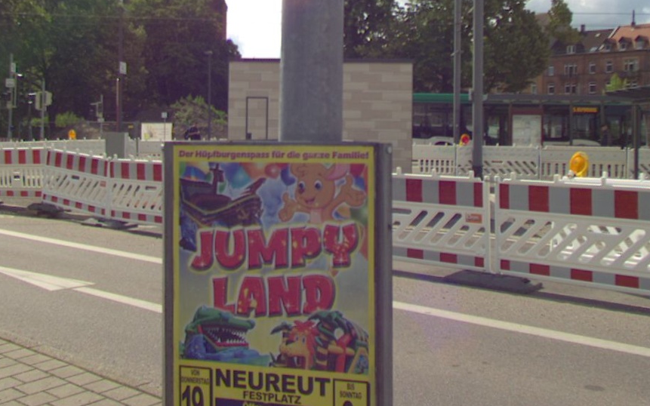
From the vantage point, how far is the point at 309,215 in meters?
15.0

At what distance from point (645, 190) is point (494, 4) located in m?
45.6

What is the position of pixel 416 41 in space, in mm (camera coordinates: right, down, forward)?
(7121, -12203, 58497)

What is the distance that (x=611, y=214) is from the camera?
713cm

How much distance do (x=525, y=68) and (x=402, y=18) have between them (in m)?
10.1

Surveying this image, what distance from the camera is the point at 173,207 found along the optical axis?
16.1 metres

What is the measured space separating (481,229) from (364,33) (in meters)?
45.0

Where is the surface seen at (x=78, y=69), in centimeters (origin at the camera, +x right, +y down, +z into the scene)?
(-2099, -1095, 6175)

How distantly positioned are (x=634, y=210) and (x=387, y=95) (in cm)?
816

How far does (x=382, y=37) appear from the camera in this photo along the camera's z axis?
169 feet

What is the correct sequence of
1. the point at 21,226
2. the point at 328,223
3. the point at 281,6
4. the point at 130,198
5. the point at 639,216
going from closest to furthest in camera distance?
the point at 281,6
the point at 639,216
the point at 21,226
the point at 328,223
the point at 130,198

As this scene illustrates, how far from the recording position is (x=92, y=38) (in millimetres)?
67440

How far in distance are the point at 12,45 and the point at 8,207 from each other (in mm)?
44913

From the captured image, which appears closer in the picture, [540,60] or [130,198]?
[130,198]

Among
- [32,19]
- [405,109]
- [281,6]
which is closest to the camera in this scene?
[281,6]

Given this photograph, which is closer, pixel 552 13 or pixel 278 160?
pixel 278 160

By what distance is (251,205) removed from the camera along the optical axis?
15037 mm

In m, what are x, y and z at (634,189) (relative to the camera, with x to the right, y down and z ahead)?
(2.75, -0.13, 7.02)

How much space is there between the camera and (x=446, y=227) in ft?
45.6

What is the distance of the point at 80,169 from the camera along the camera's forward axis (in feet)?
40.7

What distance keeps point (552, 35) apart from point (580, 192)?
39806mm

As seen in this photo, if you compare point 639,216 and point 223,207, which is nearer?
point 639,216

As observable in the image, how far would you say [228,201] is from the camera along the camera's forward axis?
1508cm
